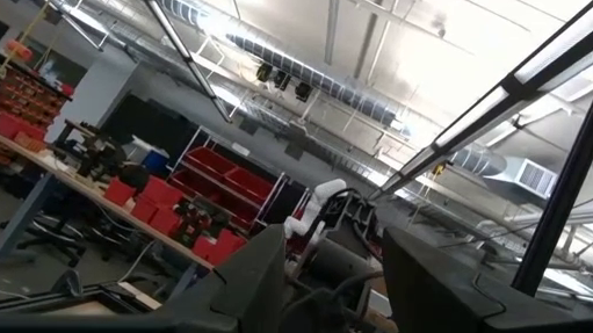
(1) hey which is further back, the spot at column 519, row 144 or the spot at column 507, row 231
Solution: The spot at column 507, row 231 is farther.
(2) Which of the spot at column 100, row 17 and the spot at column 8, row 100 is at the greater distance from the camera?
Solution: The spot at column 100, row 17 is further.
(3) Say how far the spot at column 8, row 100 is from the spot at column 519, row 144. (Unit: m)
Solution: Estimated: 5.41 m.
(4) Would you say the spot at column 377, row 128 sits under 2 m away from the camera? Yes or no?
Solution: No.
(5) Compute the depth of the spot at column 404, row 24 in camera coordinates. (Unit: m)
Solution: It's about 2.94 m away.
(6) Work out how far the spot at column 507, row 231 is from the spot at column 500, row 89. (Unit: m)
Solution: Best guess: 3.19 m.
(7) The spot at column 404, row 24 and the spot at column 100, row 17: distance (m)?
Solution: approx 4.24 m
